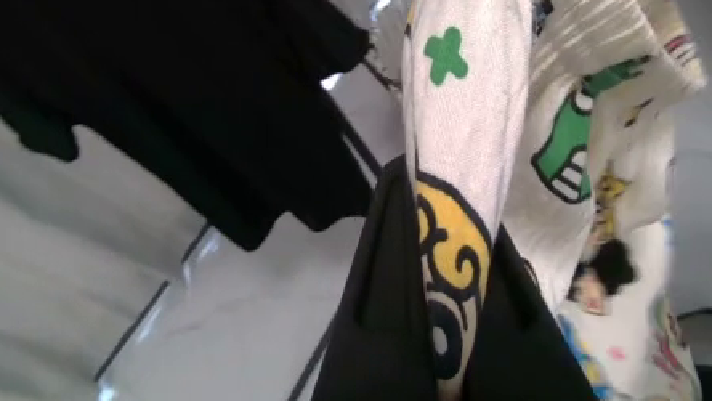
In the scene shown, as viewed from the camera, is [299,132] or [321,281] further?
[321,281]

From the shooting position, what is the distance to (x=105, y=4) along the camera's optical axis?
0.60m

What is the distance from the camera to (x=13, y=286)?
1314mm

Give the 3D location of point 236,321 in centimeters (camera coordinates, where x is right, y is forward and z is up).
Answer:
(-32.1, 143.4, -33.0)

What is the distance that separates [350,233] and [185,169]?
640mm

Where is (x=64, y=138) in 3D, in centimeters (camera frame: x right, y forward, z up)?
(-42.0, 76.4, 9.0)

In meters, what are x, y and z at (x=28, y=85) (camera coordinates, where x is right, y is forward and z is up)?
(-0.435, 0.699, 0.153)

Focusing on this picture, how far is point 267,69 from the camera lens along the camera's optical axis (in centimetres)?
69.5

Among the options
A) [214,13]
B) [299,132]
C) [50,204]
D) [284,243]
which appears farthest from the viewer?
[284,243]

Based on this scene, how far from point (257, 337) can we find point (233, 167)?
65.9 cm

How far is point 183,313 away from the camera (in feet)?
5.02

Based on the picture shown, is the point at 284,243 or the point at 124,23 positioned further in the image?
the point at 284,243

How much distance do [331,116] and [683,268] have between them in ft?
2.53

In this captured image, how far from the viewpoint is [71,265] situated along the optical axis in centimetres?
140.5

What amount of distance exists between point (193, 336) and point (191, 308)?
0.279 ft

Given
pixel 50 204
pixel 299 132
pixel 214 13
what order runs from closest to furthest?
1. pixel 214 13
2. pixel 299 132
3. pixel 50 204

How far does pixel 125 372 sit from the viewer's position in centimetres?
150.4

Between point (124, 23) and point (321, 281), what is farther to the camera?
point (321, 281)

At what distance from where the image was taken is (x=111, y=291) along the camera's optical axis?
150.1 cm

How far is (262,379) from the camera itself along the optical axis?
1309 millimetres

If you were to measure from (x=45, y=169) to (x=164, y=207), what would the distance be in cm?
33.9

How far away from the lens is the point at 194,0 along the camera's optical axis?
60.3 centimetres

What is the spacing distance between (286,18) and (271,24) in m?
0.02
